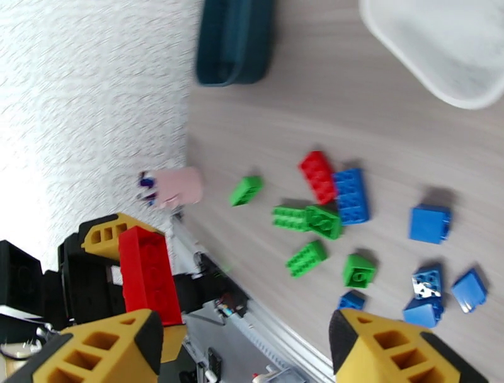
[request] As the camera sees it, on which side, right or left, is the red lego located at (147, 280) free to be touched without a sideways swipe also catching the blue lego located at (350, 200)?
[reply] left
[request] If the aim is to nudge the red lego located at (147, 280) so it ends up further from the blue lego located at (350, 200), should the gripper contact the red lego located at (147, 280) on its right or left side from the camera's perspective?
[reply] right
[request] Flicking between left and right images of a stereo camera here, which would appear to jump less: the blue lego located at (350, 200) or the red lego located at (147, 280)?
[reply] the blue lego
